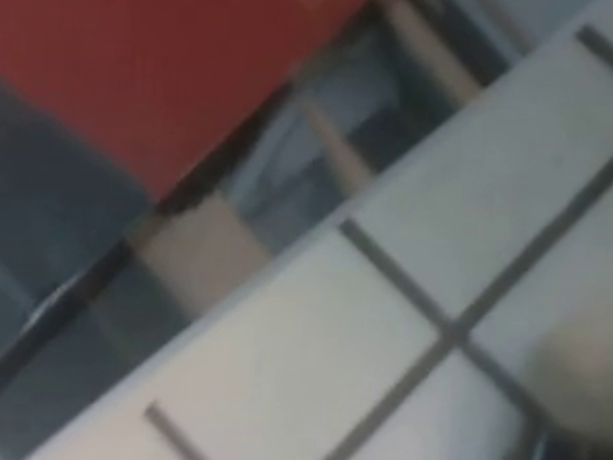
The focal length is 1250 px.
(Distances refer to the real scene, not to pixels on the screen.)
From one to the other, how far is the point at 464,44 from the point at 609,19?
42 millimetres

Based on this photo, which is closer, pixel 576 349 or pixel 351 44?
pixel 351 44

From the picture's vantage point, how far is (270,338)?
180mm

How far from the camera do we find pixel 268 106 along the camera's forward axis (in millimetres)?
138

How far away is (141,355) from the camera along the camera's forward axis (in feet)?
0.47

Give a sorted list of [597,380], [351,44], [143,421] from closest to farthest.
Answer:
1. [351,44]
2. [597,380]
3. [143,421]

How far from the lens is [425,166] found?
0.17 metres

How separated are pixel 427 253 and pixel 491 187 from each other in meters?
0.01

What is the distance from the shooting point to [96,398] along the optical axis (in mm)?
144

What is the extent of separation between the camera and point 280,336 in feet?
0.59

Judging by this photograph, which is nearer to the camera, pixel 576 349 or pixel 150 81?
pixel 150 81

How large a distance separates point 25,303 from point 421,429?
0.187 feet

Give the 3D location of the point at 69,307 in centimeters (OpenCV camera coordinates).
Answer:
(-2.7, 0.9, 14.6)

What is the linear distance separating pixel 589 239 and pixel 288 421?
0.05 metres

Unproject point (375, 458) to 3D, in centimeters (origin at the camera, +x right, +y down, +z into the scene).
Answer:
(1.0, 3.2, 17.3)

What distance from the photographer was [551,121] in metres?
0.17

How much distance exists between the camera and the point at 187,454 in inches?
7.24

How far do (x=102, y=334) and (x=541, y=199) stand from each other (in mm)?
61

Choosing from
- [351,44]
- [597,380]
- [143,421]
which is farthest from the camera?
[143,421]

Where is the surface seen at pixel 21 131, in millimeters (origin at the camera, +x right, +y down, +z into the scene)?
(-33, -11, 149)

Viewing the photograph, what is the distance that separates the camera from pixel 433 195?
0.567ft

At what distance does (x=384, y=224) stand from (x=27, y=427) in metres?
0.06

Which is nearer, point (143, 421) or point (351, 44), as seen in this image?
point (351, 44)
